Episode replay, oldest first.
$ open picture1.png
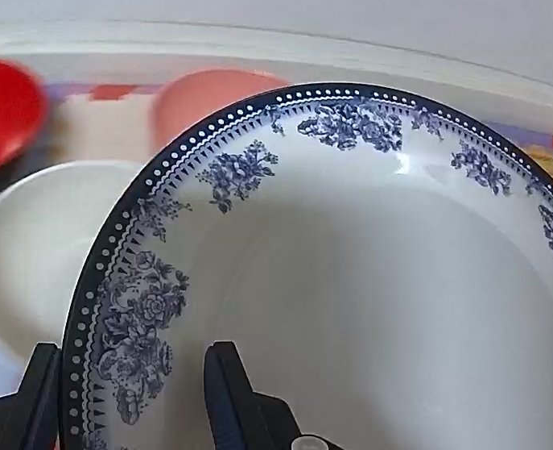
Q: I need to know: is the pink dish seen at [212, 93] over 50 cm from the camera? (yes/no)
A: No
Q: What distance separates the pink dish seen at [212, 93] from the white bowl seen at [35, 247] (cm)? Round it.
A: 16 cm
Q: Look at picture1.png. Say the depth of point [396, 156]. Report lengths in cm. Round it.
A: 19 cm
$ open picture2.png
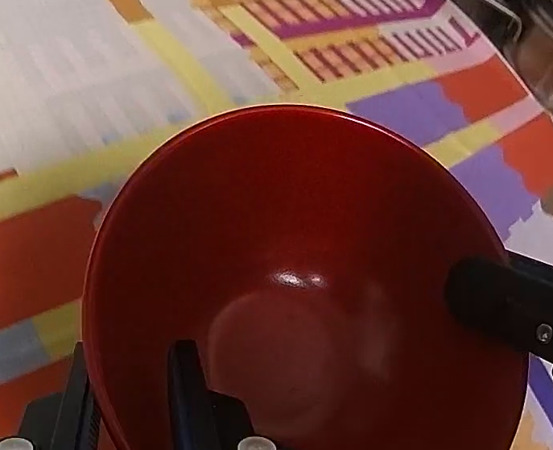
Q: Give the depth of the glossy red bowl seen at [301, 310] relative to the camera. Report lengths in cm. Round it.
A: 16 cm
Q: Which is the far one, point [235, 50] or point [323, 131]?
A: Point [235, 50]
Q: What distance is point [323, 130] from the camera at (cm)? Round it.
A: 15 cm
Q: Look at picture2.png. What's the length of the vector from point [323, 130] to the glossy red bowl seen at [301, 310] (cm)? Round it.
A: 6 cm
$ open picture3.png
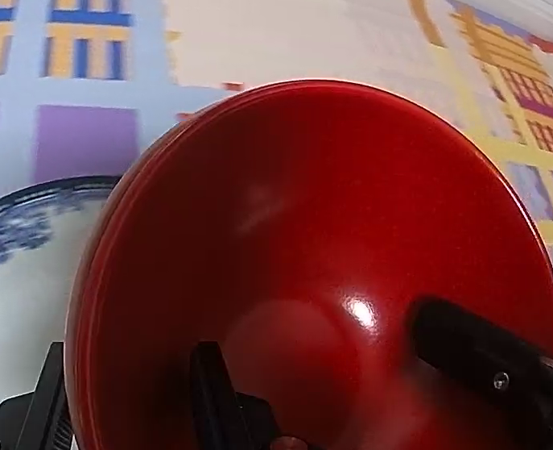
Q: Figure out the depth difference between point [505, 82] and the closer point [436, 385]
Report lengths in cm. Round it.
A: 36 cm
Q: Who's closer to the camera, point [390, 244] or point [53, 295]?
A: Point [390, 244]
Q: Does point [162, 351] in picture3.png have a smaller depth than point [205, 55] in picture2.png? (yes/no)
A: Yes
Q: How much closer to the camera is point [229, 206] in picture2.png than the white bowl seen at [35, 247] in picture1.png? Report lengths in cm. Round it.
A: 10 cm
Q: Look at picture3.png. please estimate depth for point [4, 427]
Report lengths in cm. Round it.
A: 7 cm
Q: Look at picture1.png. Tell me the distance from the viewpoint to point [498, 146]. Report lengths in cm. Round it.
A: 20 cm
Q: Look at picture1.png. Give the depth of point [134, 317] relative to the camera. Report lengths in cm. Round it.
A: 12 cm
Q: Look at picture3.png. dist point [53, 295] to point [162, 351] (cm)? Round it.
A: 11 cm
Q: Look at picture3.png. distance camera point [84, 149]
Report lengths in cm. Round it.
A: 26 cm
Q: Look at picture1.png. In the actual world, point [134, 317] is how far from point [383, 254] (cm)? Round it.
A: 9 cm
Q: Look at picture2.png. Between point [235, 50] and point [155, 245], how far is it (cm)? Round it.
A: 28 cm
